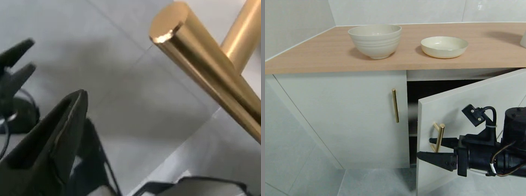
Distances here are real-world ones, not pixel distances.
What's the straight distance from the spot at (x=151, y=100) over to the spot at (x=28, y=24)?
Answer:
Estimated: 38.1 cm.
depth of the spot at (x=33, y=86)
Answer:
The spot at (x=33, y=86) sits about 65.8 cm away.
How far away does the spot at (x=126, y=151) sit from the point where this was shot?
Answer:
Maybe 89.1 cm.
